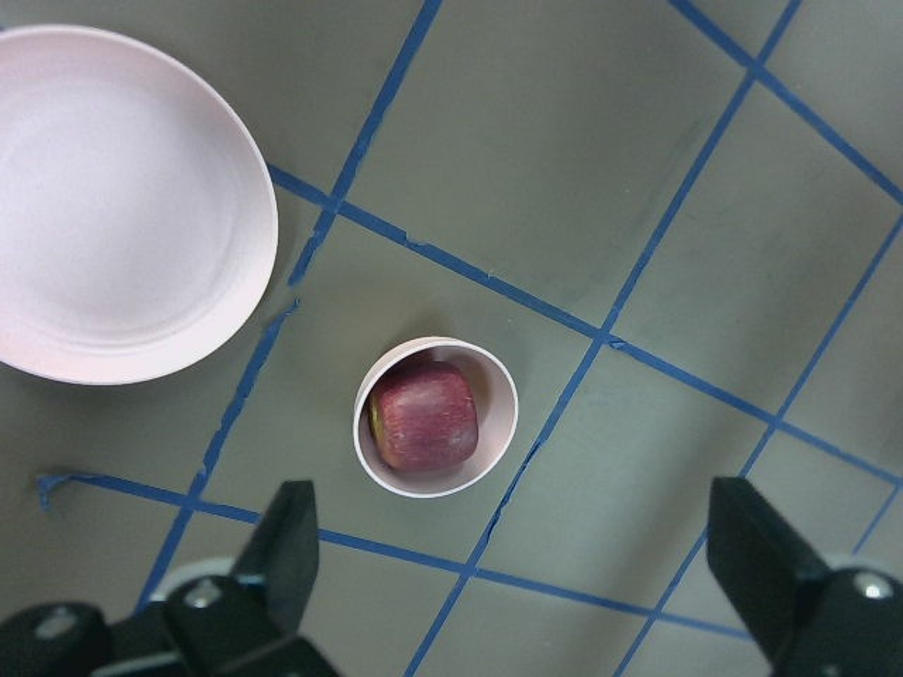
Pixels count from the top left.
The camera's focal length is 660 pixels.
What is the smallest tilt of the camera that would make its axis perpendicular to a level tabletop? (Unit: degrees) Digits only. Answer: 28
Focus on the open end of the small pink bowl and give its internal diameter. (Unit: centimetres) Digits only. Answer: 11.0
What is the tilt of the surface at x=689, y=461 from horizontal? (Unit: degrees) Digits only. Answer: 0
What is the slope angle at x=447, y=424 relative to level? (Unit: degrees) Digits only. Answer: 16
